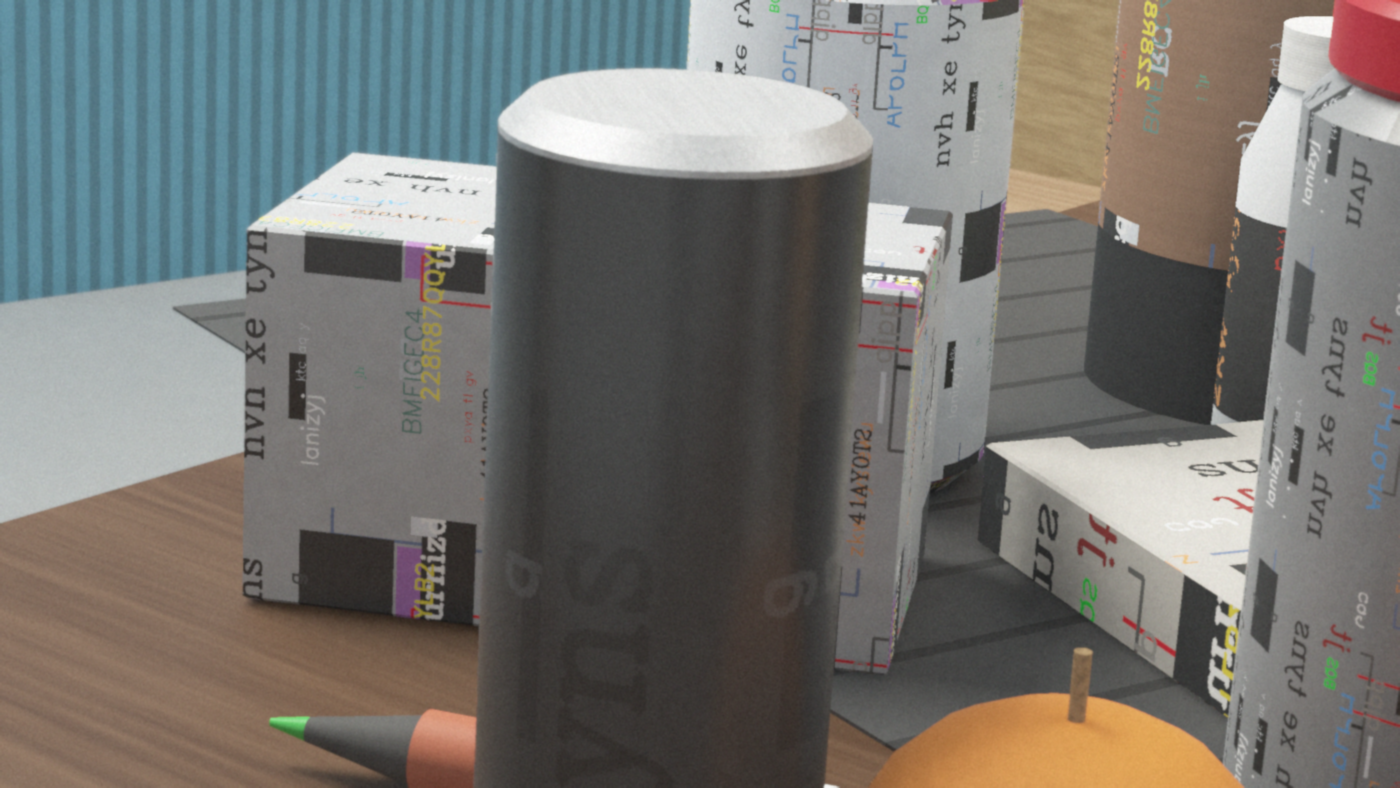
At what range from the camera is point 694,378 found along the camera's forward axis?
0.399 meters

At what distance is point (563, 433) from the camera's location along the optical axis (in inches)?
15.97

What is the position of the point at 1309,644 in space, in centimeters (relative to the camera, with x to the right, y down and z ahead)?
(9.9, 4.1, 47.8)

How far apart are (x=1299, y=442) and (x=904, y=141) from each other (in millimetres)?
173

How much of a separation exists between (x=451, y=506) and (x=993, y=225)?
15.3cm

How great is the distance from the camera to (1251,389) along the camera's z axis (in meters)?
0.679

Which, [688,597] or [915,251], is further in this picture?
[915,251]

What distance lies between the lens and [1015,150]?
15.513ft

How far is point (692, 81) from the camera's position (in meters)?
0.428

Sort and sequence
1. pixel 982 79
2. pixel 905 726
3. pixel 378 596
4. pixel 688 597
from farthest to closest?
pixel 982 79 > pixel 378 596 > pixel 905 726 > pixel 688 597

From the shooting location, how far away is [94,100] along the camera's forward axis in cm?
404.9

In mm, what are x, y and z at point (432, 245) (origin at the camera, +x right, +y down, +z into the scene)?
(-51, -28, 555)

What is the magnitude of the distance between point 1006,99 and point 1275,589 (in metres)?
0.190

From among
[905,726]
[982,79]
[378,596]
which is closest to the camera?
[905,726]

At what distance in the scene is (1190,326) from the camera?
72.6 centimetres

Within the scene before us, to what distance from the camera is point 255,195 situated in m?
4.255

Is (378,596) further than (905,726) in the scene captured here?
Yes

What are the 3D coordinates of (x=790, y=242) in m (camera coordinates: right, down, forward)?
(0.012, -0.021, 0.398)

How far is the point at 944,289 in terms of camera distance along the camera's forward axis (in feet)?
1.982

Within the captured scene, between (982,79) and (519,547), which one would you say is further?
(982,79)

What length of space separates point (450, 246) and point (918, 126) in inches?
4.84

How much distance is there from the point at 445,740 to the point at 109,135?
3690 mm

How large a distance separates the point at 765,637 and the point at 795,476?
0.078 ft
